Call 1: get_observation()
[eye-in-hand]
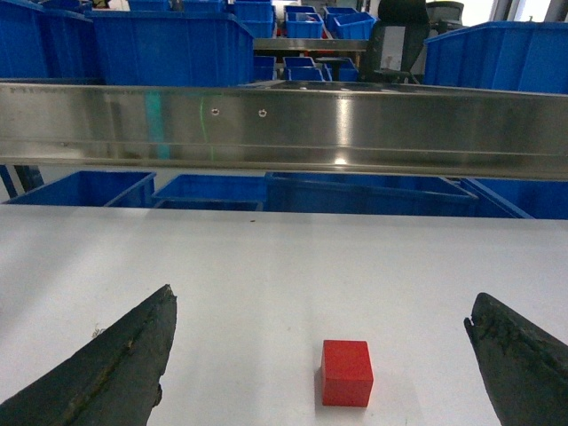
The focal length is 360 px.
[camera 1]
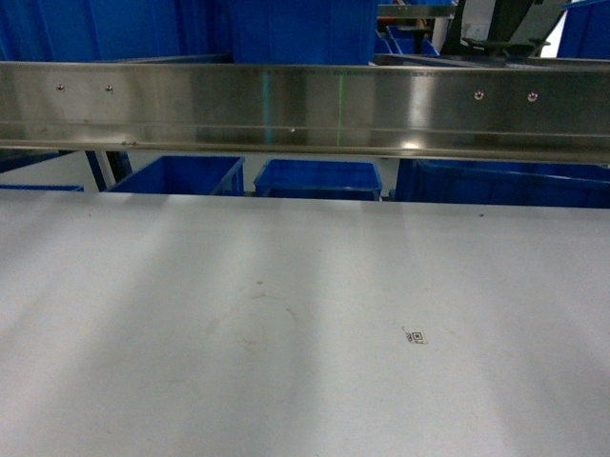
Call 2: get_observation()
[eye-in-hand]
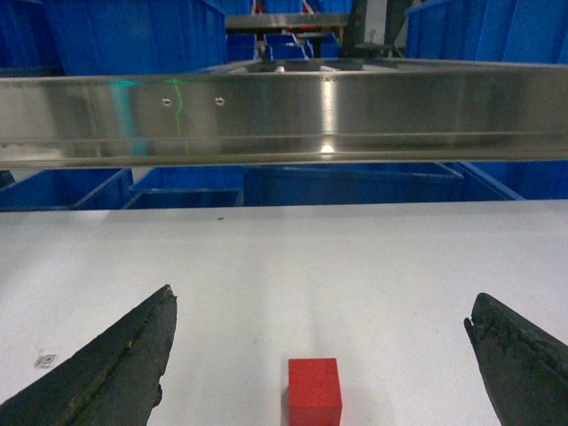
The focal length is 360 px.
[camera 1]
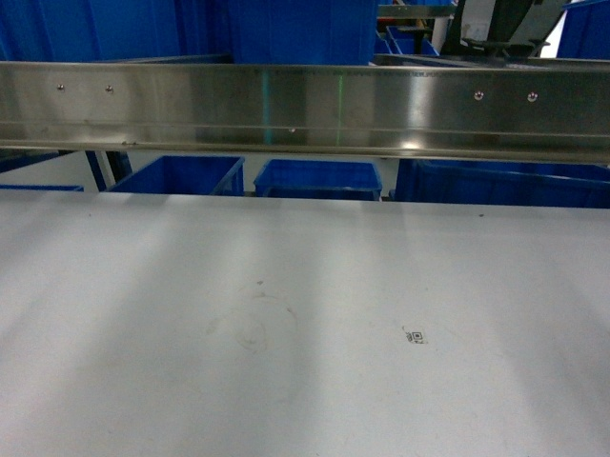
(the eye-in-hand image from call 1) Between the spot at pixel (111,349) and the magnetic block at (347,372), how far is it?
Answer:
approx. 22.1 centimetres
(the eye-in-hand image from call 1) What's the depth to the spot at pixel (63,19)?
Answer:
approx. 84.1 centimetres
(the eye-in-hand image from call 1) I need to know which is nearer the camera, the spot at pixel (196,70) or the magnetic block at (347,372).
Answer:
the magnetic block at (347,372)
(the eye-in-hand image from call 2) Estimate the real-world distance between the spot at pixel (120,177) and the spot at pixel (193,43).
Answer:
approx. 69.1 centimetres
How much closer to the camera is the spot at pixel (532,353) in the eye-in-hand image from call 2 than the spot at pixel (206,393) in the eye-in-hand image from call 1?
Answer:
20.4 centimetres
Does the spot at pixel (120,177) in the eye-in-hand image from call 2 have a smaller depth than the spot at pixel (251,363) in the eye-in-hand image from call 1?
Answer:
no
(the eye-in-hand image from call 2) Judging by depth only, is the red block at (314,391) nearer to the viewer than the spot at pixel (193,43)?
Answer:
yes
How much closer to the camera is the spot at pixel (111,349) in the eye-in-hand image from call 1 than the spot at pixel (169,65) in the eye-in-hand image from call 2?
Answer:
75.5 centimetres
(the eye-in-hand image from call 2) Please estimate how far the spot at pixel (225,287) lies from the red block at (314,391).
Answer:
approx. 16.0 centimetres
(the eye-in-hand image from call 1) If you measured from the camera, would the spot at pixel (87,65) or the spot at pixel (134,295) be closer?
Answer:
the spot at pixel (134,295)
